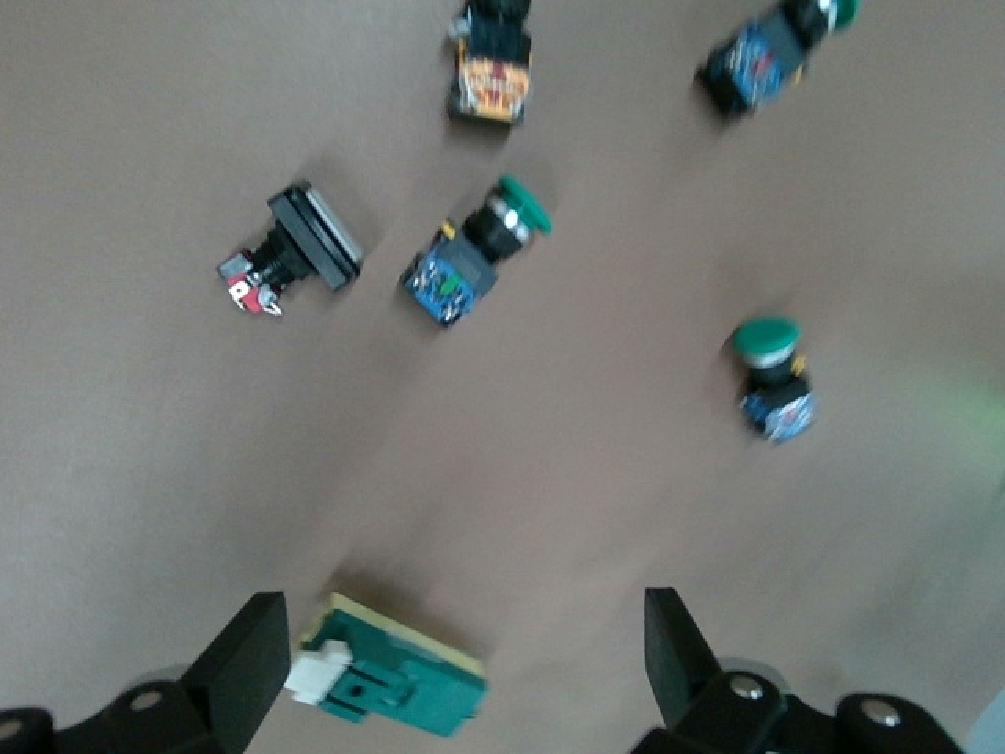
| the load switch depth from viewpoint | 365 mm. |
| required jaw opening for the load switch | 53 mm. |
